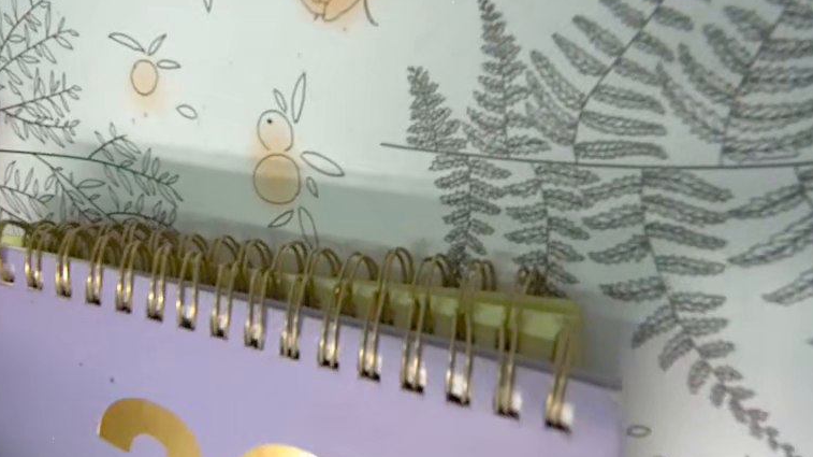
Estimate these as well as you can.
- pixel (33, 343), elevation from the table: 1.4 inches.
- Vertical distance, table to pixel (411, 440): 1.3 inches.
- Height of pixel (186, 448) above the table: 1.4 inches.
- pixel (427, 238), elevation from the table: 0.0 inches.
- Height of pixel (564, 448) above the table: 1.3 inches.
